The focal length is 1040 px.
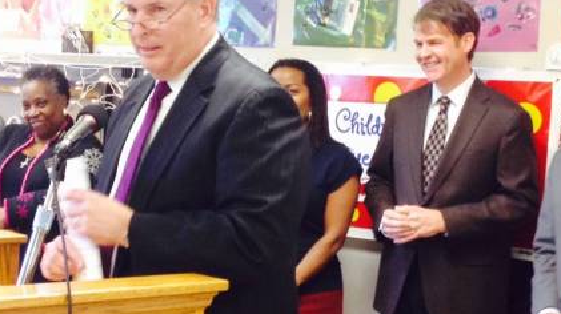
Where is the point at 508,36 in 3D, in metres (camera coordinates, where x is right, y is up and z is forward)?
(0.83, 0.44, 3.80)

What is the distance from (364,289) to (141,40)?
2.27m

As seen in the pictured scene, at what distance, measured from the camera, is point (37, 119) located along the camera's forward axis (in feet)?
12.8

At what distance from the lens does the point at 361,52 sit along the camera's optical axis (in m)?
4.15

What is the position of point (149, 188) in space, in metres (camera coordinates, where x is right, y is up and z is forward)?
(-0.26, -0.06, 2.05)

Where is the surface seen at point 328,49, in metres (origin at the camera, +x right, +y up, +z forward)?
(0.19, 0.44, 4.24)

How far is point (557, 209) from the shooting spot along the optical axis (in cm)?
320

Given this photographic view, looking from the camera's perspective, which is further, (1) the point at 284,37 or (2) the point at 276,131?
(1) the point at 284,37

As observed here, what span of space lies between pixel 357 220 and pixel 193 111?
2147mm

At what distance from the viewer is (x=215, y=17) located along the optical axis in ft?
7.13

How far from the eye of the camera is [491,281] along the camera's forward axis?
346 cm

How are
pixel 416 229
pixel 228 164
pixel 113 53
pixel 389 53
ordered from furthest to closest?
pixel 113 53 → pixel 389 53 → pixel 416 229 → pixel 228 164

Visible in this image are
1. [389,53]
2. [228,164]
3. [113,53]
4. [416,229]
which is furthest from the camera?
[113,53]

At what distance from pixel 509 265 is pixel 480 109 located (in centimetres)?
54

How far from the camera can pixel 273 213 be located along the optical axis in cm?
200

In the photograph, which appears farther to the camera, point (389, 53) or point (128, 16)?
point (389, 53)

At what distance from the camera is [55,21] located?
5042 millimetres

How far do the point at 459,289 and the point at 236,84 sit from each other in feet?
5.35

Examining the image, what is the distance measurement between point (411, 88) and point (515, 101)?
0.50 meters

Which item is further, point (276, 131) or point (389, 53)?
point (389, 53)

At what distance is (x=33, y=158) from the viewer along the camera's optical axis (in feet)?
12.8

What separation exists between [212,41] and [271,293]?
53 cm

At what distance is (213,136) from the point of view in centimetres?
202
